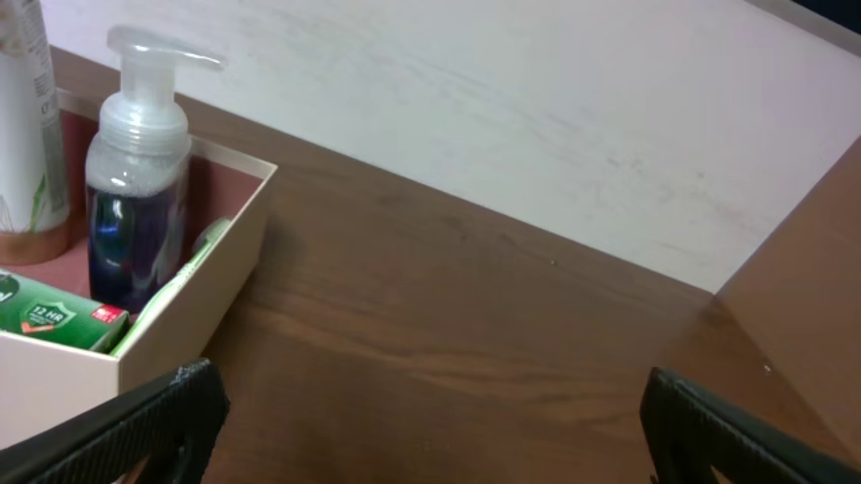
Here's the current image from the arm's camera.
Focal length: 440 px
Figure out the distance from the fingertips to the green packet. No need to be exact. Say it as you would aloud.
nine inches

